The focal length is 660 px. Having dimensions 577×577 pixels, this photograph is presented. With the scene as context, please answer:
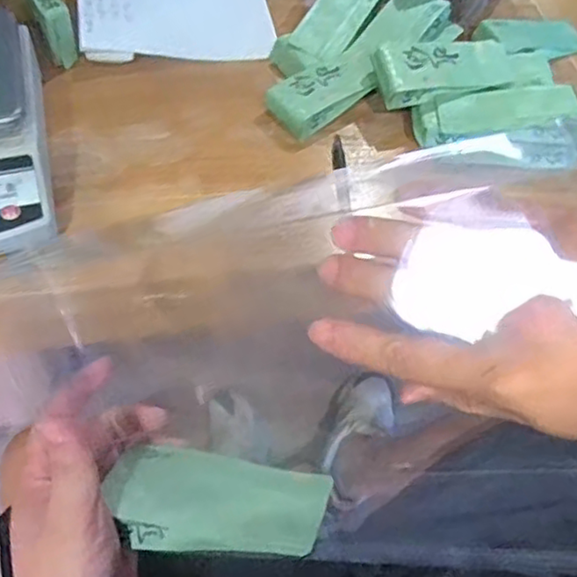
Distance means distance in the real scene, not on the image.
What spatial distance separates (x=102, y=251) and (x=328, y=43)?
0.330 m

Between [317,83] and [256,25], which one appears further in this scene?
[256,25]

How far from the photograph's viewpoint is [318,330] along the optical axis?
0.300 meters

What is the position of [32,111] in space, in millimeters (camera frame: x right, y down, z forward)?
(-216, -149, 548)

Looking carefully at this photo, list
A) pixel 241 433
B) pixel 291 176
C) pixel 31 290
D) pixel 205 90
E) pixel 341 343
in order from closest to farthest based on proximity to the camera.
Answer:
pixel 341 343 → pixel 31 290 → pixel 291 176 → pixel 205 90 → pixel 241 433

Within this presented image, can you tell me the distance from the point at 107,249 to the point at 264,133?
202 millimetres

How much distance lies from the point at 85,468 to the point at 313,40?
0.514 meters

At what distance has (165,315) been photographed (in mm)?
565

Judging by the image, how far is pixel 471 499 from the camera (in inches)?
22.74

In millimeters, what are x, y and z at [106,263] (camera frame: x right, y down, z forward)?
(-152, -21, 545)

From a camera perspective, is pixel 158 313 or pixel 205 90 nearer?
pixel 158 313

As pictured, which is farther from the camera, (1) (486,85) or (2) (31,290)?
(1) (486,85)

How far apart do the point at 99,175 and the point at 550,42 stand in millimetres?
538

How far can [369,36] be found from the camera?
2.274ft

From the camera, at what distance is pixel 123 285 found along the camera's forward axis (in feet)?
1.811

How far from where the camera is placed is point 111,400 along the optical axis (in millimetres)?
1143

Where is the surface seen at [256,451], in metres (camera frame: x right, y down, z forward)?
(-0.055, 0.273, 1.098)

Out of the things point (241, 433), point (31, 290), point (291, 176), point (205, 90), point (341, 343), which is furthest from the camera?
point (241, 433)

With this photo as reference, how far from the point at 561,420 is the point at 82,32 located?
0.609 metres

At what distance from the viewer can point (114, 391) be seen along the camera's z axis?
1152 millimetres

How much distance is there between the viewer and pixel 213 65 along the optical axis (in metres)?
0.697

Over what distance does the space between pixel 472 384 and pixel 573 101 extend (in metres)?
0.459

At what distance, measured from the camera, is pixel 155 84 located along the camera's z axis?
672mm
